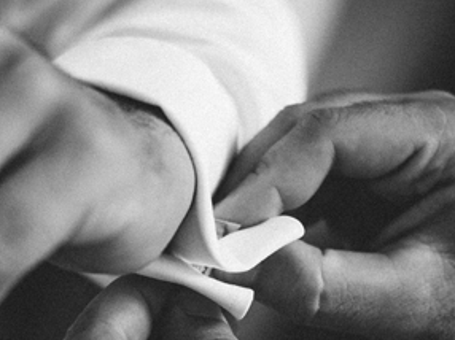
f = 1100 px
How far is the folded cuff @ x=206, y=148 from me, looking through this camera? 24.2 cm.
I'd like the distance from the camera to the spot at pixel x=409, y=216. 27.9 cm.
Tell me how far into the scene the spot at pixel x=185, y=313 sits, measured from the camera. 24.2 cm.
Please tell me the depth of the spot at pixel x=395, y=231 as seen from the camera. 28.1 cm.
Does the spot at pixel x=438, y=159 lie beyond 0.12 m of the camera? Yep.
